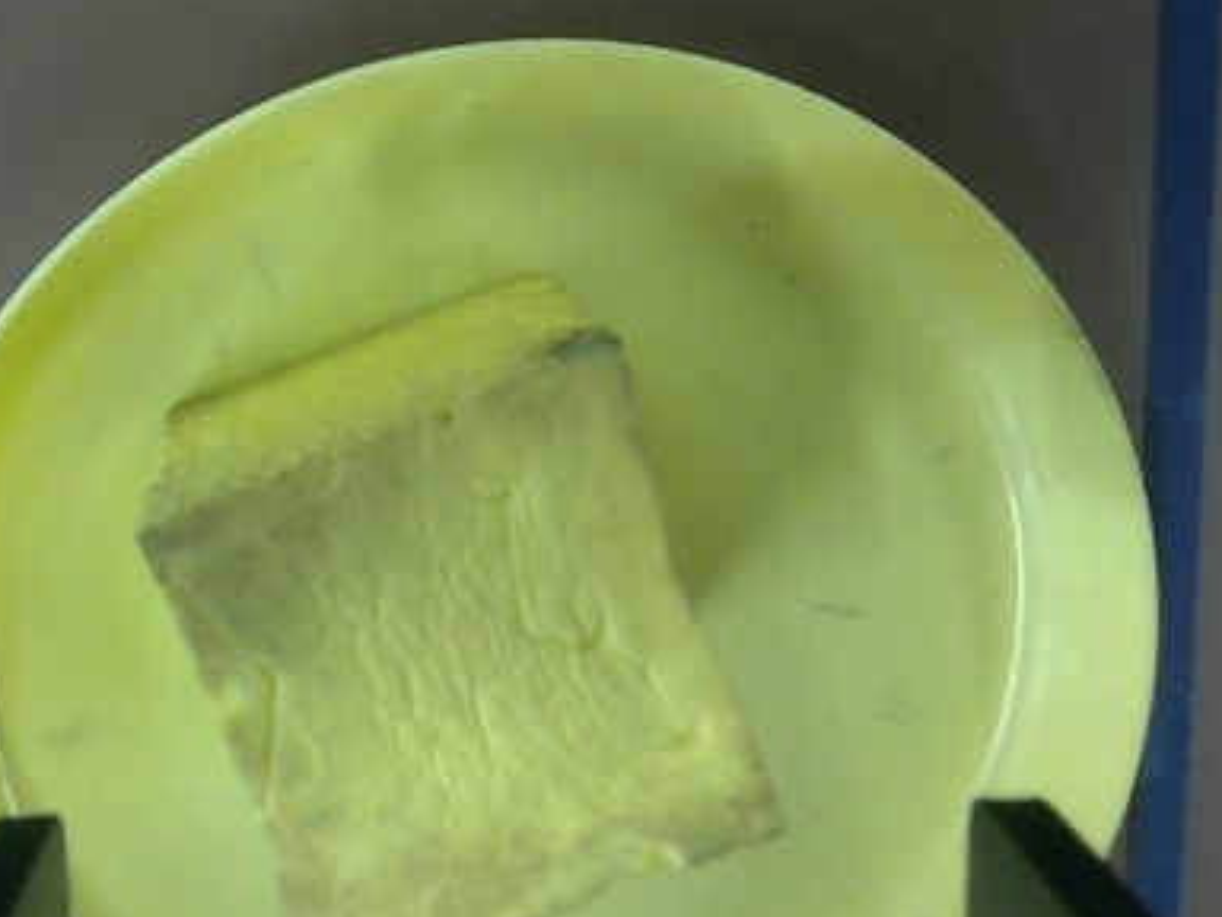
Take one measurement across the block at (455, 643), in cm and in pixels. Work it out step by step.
Actual size ≈ 7.8 cm
Edges: (344, 347), (559, 916)
Size in pixels = sqrt((559 - 344)^2 + (916 - 347)^2) = 608 px
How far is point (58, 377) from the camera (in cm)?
20.7
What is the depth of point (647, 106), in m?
0.20
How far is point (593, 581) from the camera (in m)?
0.17
